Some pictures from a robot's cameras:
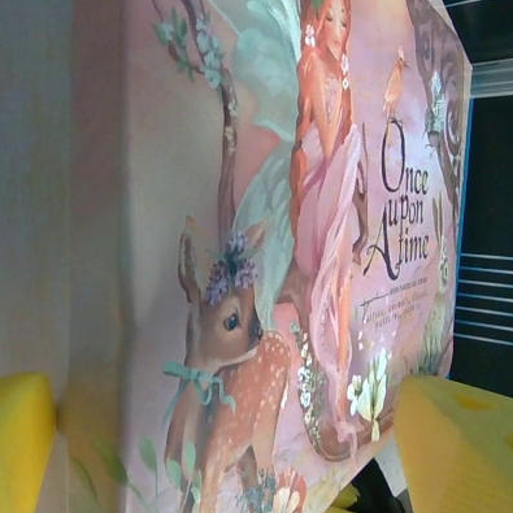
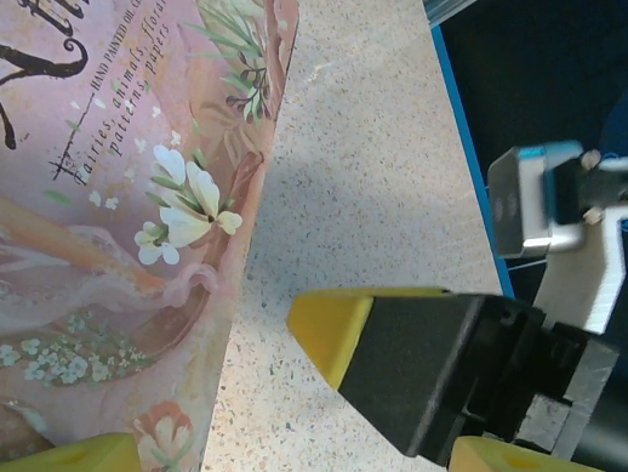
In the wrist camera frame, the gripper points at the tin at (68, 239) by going up.
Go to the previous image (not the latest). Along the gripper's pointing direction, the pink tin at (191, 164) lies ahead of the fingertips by 19 mm.
